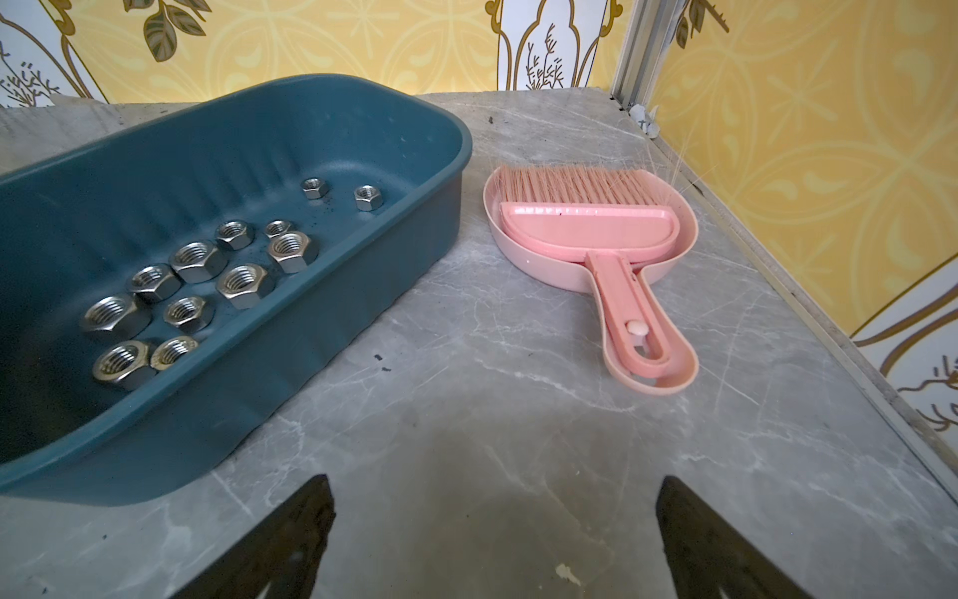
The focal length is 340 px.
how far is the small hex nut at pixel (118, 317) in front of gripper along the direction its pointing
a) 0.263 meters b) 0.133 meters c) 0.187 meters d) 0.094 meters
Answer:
d
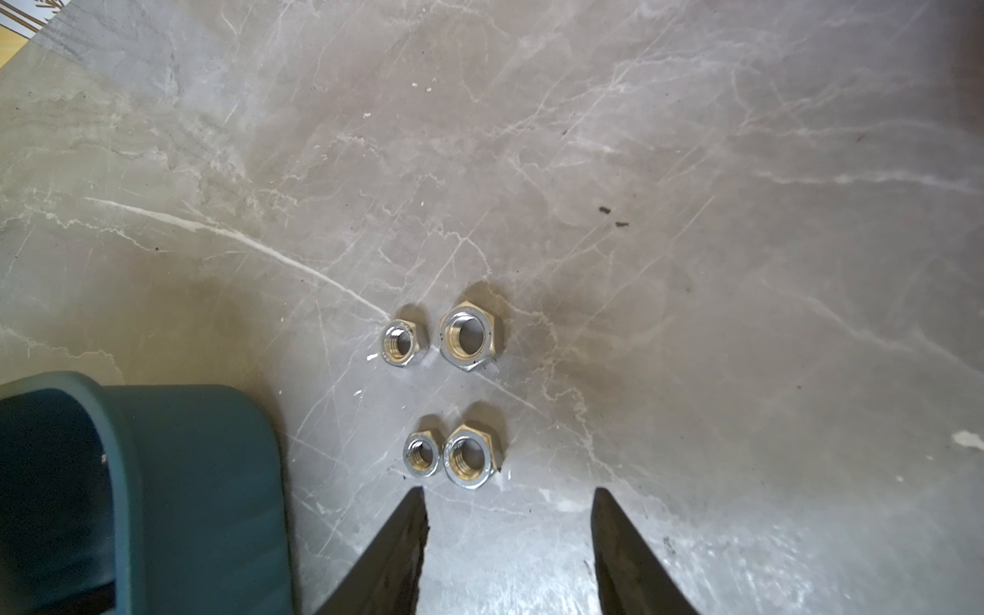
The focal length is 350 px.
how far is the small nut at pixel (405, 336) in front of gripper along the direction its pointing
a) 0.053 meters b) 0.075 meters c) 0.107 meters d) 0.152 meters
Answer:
b
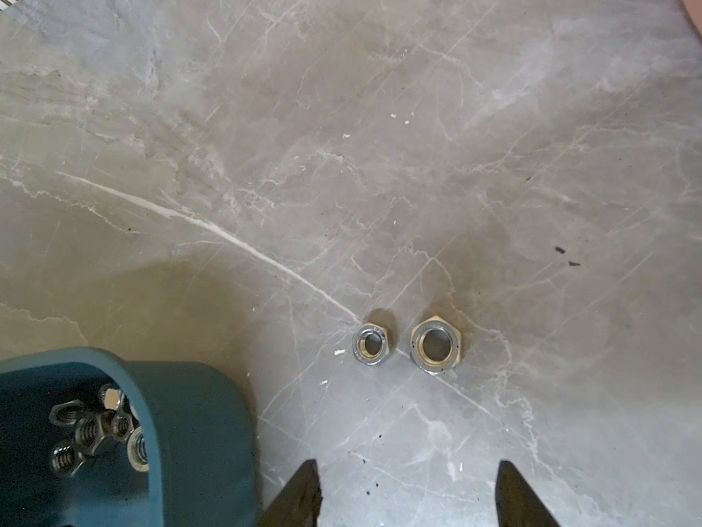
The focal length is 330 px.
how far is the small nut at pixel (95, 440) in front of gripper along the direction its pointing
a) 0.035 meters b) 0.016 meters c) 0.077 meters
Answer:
c
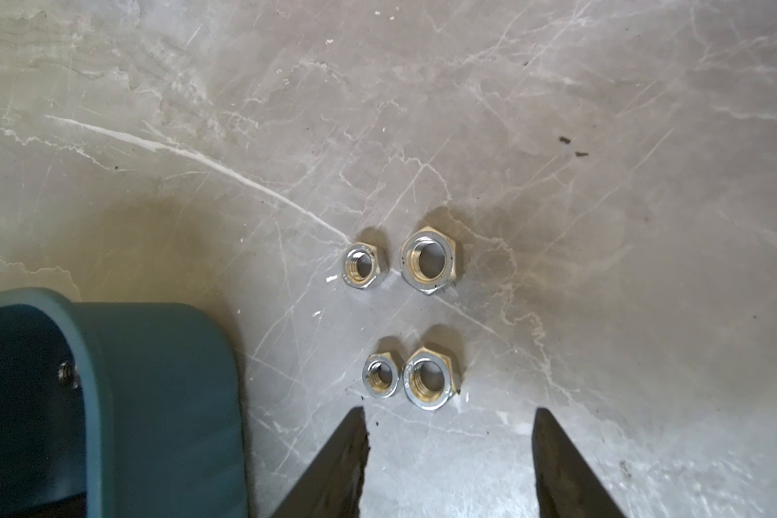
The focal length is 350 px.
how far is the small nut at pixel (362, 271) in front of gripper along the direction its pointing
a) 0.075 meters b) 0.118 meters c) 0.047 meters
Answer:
a
